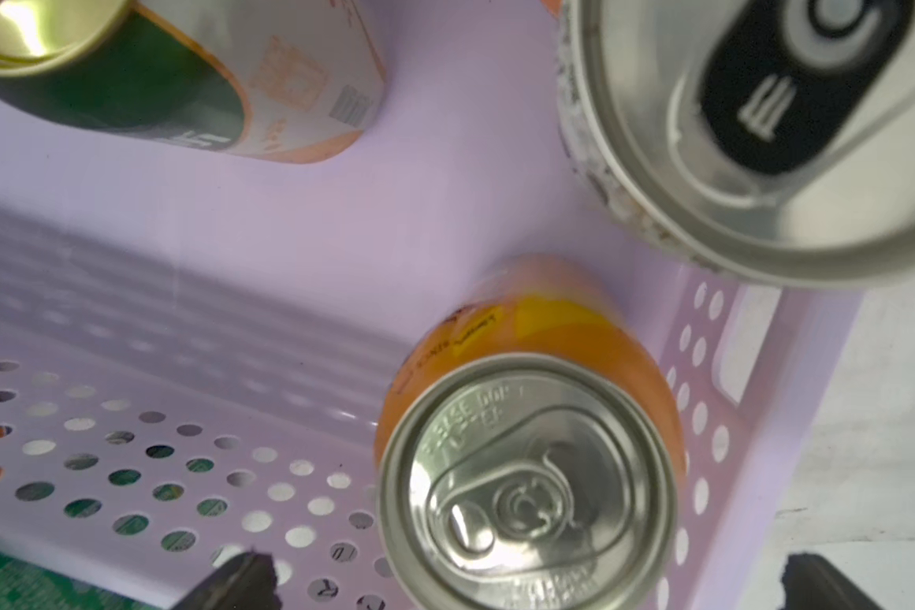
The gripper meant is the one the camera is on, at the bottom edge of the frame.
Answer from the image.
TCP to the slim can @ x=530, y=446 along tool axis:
10 mm
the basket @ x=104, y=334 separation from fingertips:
214 mm
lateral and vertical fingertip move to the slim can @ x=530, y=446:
left 1 mm, up 21 mm
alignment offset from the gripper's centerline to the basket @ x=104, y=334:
left 175 mm, down 27 mm
